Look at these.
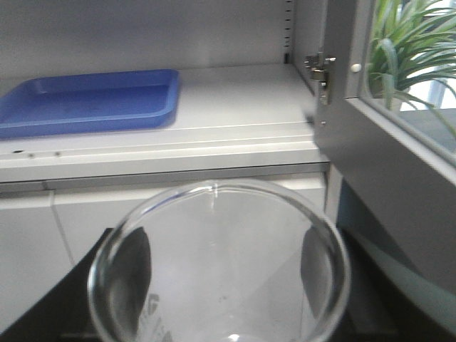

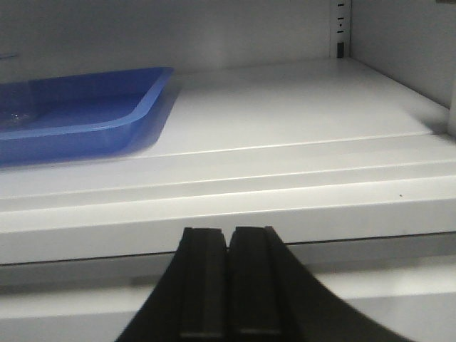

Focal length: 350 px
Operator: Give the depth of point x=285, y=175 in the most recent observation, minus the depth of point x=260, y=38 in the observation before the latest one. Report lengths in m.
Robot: -0.640 meters
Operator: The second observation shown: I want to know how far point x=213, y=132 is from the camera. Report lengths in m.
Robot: 0.322 meters
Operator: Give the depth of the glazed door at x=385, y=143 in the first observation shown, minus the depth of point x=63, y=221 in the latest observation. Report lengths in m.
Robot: 0.121 meters
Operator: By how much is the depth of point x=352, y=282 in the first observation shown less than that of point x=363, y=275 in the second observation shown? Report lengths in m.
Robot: 0.142 meters
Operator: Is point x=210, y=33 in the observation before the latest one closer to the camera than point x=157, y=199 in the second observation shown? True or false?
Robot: false
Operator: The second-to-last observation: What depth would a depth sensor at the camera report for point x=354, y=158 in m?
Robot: 0.401 meters
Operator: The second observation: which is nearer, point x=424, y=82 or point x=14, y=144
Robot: point x=14, y=144
